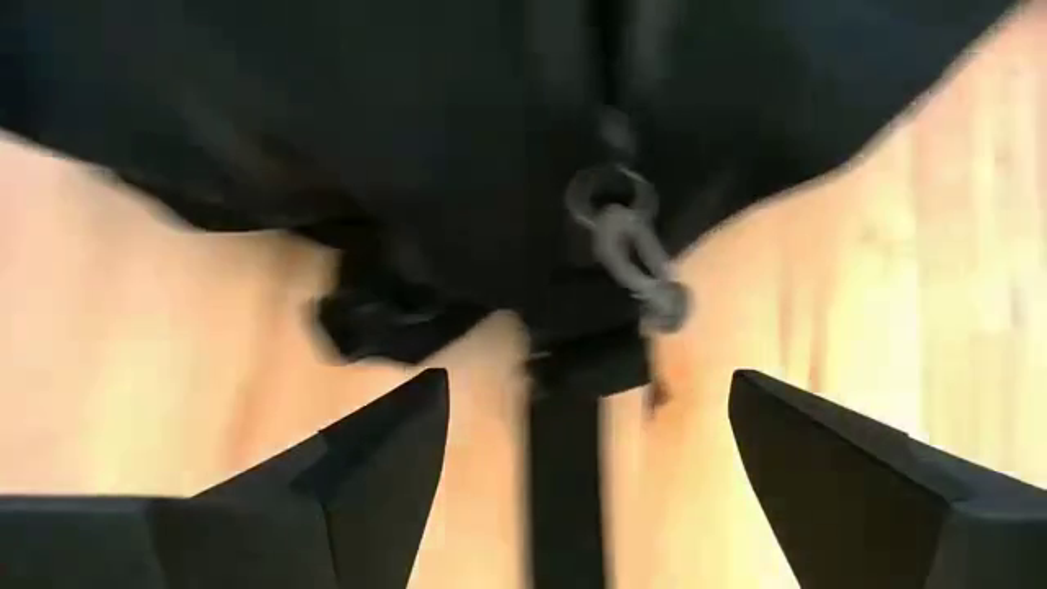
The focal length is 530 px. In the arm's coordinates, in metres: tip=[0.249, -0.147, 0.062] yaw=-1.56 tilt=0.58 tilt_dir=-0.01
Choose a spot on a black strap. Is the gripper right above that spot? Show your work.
Black strap: at (563, 481)
Going straight down, the gripper lands at: (560, 403)
Error right in the image ≈ 0.001 m
Error up in the image ≈ -0.024 m
Image right, in the arm's axes = (cos(yaw), sin(yaw)) = (cos(-1.56), sin(-1.56)) = (0.011, -1.000)
Image up, in the arm's axes = (-sin(yaw), cos(yaw)) = (1.000, 0.011)
Move = error right × image right + error up × image up = 0.001 × (0.011, -1.000) + (-0.024) × (1.000, 0.011) = (-0.024, -0.001) m
Goal = tip + move = (0.249, -0.147) + (-0.024, -0.001) = (0.225, -0.148) m
Distance to move = √((-0.024)² + (-0.001)²) = 0.024 m
Lined up (within 0.02 m)? 0.024 ≥ 0.02, so no
